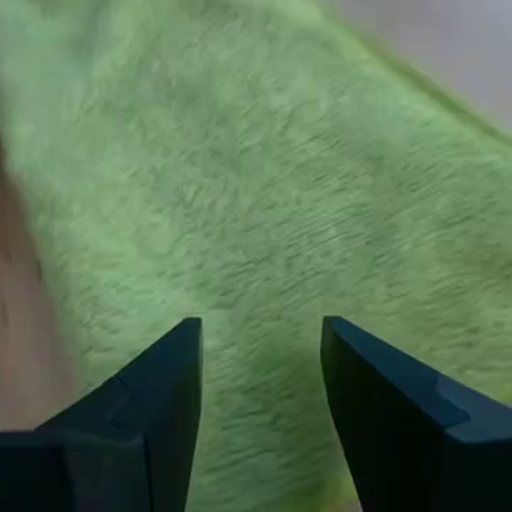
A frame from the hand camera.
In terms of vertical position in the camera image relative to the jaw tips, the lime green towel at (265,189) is further up.
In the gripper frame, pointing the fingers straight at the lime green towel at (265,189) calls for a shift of 0.003 m right and 0.023 m up.
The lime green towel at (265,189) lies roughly 0.061 m from the fingertips.
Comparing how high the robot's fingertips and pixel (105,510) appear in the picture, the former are higher.
